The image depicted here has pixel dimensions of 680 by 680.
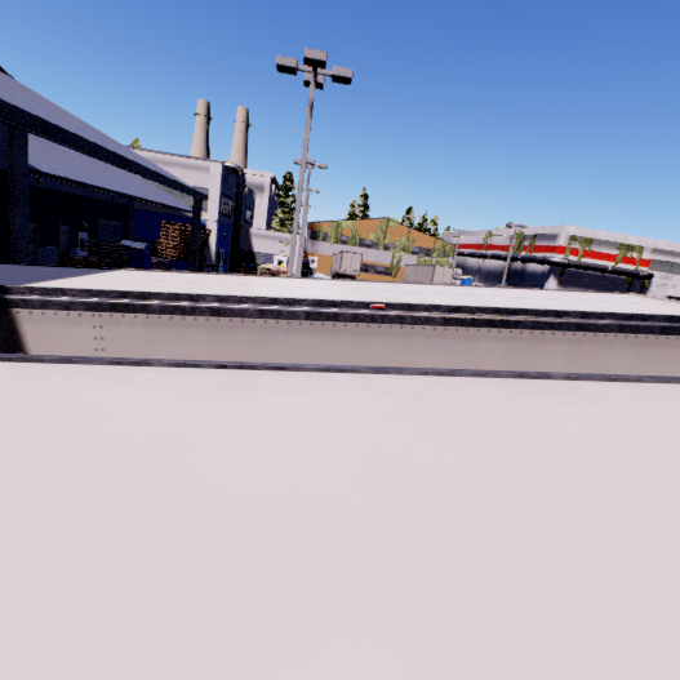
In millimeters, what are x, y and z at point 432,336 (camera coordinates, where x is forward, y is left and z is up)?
(4483, -998, 45)

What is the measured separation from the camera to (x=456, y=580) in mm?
799

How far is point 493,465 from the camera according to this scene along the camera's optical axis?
1238 millimetres

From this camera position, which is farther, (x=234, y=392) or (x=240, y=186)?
(x=240, y=186)

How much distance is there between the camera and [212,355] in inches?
171

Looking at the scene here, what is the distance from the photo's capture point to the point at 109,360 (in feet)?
6.28

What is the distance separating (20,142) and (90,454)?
54.6ft

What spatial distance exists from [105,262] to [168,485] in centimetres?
2469

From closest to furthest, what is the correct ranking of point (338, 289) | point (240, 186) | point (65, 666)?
point (65, 666), point (338, 289), point (240, 186)

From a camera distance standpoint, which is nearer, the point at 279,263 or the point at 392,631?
the point at 392,631

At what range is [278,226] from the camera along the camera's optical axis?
208 feet

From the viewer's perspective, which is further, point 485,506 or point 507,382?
point 507,382

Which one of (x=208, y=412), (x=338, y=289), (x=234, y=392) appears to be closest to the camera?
(x=208, y=412)

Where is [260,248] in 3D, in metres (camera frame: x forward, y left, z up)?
(45.87, 8.98, 10.26)

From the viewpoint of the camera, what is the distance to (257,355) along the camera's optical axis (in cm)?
438

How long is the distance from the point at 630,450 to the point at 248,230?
47.0m

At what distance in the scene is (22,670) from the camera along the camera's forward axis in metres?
0.58

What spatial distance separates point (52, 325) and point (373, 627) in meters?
4.61

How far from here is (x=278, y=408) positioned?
1.55 metres

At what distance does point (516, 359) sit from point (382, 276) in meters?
64.9

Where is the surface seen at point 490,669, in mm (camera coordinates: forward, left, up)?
(634, -228, -499)

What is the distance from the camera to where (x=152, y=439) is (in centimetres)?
126

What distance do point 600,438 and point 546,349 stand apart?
3.44 meters
